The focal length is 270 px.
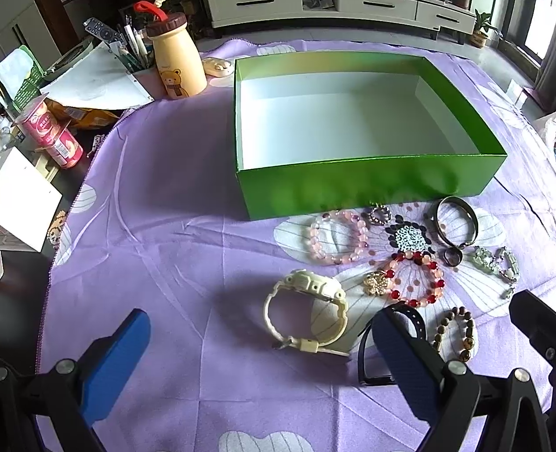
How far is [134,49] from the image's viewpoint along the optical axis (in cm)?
34.5

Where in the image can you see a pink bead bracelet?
(337, 238)

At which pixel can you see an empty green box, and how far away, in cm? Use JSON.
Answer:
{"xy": [366, 187], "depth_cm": 23.2}

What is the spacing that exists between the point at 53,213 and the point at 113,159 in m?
0.124

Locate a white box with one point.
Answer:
(12, 201)

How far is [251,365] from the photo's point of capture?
0.640 feet

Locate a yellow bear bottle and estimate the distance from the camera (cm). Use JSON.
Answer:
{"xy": [175, 64], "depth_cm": 33.1}

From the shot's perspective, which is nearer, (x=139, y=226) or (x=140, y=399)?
(x=140, y=399)

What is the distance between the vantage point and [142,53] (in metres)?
0.352

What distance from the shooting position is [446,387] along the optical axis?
6.0cm

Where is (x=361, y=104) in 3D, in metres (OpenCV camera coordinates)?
(0.119, -0.170, 0.341)

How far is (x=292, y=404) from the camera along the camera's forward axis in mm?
178

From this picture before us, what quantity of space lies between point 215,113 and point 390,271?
0.993 ft

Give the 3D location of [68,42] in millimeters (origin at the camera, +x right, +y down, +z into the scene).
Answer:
(-1830, -1688, 1433)

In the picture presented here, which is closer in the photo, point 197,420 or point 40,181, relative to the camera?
point 197,420

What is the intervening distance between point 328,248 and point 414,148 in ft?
0.585

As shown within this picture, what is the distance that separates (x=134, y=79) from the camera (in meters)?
0.343

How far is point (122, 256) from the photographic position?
24.9 cm

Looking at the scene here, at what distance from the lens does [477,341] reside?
0.185 meters

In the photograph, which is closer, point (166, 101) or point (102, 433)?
point (102, 433)

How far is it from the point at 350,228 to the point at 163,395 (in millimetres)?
227

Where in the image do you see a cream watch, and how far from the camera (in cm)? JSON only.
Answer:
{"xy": [307, 311], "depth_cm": 21.7}
